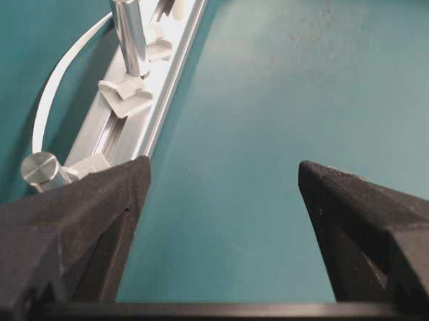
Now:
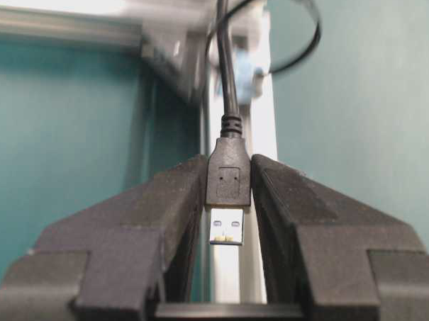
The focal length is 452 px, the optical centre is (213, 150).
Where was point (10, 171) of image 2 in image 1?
out of view
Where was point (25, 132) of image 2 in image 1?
out of view
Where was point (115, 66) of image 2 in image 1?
out of view
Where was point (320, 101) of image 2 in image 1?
out of view
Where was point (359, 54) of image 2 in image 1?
out of view
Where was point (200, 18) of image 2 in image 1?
out of view
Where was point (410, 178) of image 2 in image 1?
out of view
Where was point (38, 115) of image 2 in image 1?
out of view
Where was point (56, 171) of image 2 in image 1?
out of view
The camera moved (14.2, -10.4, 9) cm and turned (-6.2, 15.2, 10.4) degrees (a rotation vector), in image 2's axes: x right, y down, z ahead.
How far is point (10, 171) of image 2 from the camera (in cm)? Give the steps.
In image 1: out of view, so can't triangulate
Estimated depth ~ 19.1 cm
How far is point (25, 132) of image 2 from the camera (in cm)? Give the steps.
In image 1: out of view, so can't triangulate
Estimated depth ~ 19.9 cm
